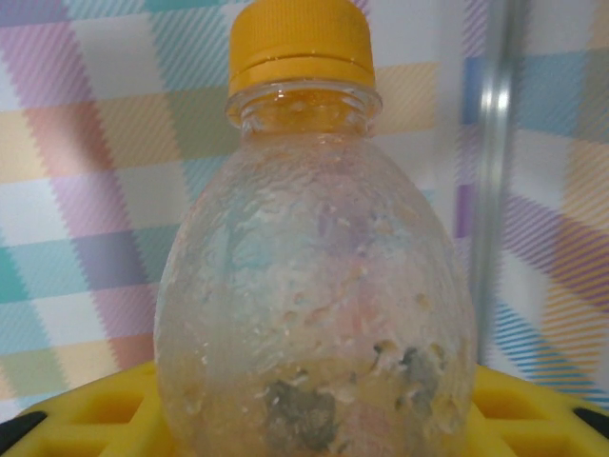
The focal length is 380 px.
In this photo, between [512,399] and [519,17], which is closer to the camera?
[512,399]

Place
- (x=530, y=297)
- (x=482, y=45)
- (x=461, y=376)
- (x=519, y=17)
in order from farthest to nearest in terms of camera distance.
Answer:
1. (x=530, y=297)
2. (x=482, y=45)
3. (x=519, y=17)
4. (x=461, y=376)

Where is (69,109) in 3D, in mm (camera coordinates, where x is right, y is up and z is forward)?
(-287, 150, 461)

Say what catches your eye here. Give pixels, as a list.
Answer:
- yellow-capped bottle (314, 275)

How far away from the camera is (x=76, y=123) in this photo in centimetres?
46.8

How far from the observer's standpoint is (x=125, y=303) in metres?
0.568

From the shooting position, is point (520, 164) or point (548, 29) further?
point (520, 164)

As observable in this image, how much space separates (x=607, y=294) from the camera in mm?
389

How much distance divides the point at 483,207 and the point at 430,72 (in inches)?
8.19

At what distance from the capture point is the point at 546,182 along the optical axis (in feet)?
1.487

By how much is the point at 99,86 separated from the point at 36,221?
0.208 m

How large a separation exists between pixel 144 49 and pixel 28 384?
555 mm

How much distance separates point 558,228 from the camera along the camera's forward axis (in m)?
0.444

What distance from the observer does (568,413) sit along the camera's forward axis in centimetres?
6.1

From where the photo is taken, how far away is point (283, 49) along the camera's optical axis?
72mm

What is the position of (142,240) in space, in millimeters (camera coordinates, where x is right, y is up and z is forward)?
(-226, -15, 534)

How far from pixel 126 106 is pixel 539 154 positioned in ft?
1.703

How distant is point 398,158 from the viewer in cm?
53.3
